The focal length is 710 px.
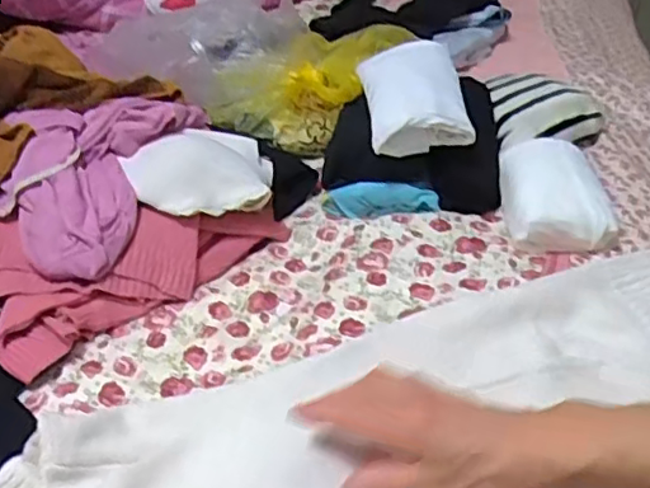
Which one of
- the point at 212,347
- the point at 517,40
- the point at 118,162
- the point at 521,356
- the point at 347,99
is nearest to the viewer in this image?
the point at 521,356

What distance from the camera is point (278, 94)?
0.877 m

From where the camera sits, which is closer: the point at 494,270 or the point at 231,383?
the point at 231,383

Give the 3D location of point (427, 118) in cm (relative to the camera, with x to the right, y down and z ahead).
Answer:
(9.9, -12.1, 68.9)

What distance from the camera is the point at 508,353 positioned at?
555 millimetres

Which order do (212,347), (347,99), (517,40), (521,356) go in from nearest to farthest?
(521,356) → (212,347) → (347,99) → (517,40)

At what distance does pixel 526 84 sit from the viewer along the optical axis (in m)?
0.852

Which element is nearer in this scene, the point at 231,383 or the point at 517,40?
the point at 231,383

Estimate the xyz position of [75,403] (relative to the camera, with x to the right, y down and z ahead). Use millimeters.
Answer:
(-203, 130, 581)

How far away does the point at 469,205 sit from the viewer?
76.2 centimetres

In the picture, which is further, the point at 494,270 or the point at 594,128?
the point at 594,128

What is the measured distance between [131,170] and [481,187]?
1.175 ft

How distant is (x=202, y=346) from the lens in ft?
2.061

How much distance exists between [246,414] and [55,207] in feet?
0.916

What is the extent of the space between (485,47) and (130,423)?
82.8 centimetres

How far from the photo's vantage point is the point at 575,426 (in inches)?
15.88

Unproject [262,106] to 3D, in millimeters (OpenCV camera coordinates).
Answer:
(-77, -170, 879)

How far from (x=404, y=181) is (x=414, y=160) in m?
0.024

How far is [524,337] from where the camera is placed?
57.3cm

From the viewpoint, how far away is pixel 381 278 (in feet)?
2.163

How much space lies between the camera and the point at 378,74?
775 millimetres

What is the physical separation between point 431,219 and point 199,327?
0.845ft

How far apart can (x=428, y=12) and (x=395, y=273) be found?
26.45 inches
